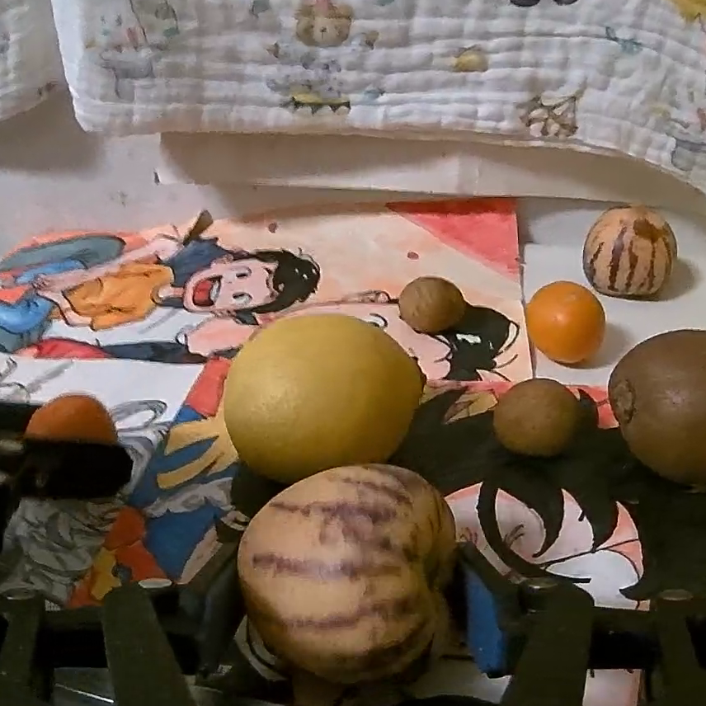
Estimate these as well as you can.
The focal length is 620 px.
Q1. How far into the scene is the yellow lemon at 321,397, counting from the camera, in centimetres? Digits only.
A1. 17.9

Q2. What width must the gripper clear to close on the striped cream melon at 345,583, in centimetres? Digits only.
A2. 4.3

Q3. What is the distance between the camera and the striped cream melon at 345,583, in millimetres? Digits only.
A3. 112

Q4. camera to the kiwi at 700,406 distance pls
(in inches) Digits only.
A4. 6.5

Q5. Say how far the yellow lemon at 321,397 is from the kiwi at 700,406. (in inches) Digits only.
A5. 4.5

